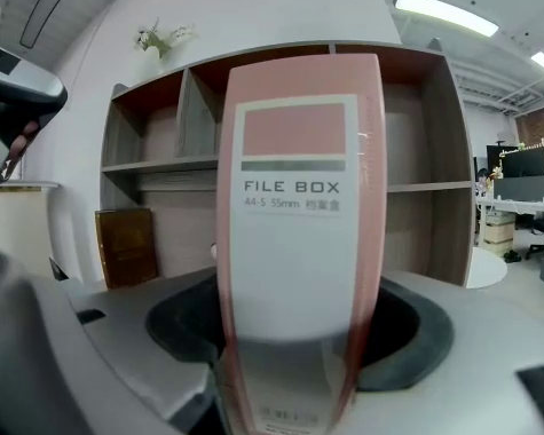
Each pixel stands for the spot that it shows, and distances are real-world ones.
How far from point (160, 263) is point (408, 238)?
2.335 ft

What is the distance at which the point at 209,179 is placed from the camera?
1.385 feet

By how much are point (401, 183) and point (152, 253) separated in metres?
0.723

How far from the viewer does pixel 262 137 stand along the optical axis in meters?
0.058

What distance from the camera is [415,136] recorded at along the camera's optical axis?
0.975ft

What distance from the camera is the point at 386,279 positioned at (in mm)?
63

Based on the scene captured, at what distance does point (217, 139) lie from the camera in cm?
41.7

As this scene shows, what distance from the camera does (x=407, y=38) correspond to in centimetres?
25.3

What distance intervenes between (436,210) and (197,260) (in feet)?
2.077

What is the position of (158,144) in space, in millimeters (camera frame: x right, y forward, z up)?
(-362, 467, 210)

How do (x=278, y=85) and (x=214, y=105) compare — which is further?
(x=214, y=105)

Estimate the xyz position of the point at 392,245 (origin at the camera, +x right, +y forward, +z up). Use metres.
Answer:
(0.282, 0.359, -0.078)

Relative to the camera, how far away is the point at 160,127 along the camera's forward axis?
45.8 cm

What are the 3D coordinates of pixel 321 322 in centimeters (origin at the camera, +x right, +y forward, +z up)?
(1.7, 6.1, -4.0)

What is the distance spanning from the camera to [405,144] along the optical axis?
1.011 ft

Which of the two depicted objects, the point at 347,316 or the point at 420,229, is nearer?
the point at 347,316

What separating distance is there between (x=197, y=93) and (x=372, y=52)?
15.29 inches

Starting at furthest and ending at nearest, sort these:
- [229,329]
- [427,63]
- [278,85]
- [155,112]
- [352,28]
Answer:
[155,112] → [352,28] → [427,63] → [229,329] → [278,85]

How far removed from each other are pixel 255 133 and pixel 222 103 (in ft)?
1.496

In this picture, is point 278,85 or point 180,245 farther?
point 180,245

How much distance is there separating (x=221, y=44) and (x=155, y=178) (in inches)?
18.50

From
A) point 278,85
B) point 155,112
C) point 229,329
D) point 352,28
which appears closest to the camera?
point 278,85

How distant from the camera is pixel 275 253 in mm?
61
